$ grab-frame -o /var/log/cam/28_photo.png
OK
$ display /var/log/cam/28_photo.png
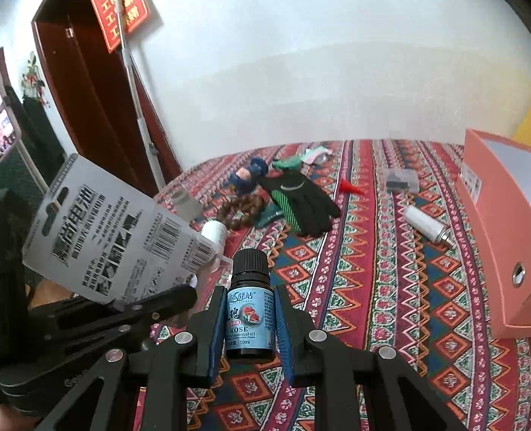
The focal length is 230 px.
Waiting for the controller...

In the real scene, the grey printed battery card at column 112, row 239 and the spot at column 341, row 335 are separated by 0.236 m, point to point.
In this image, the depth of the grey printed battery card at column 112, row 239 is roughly 0.112 m.
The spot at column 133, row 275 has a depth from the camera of 0.118 m.
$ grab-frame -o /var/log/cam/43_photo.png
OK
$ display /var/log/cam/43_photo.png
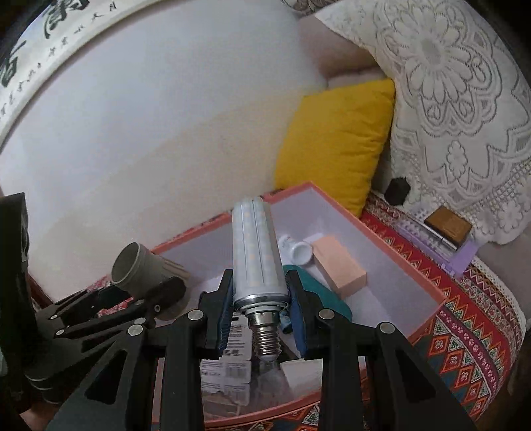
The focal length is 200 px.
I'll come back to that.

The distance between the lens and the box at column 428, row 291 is 0.149 m.
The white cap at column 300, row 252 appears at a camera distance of 0.370 m.
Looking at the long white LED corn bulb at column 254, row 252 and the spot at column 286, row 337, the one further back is the spot at column 286, row 337.
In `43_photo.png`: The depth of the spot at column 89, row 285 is 0.671 m.
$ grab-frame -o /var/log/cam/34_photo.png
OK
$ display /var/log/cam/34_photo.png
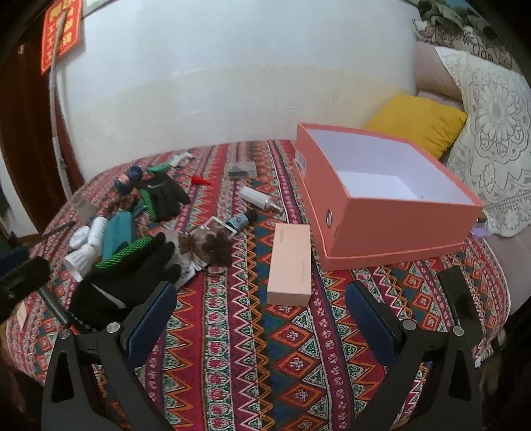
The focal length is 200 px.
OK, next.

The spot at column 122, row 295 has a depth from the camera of 0.202 m.
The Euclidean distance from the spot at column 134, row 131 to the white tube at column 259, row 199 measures 0.694 m.
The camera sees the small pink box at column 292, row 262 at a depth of 0.261 m.
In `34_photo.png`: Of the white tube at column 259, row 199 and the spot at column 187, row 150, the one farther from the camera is the spot at column 187, row 150.
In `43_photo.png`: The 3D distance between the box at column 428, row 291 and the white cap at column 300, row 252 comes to 0.243 m.
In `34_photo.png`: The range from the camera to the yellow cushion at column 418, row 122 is 0.508 m.
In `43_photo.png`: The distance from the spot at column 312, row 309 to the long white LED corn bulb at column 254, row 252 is 0.049 m.
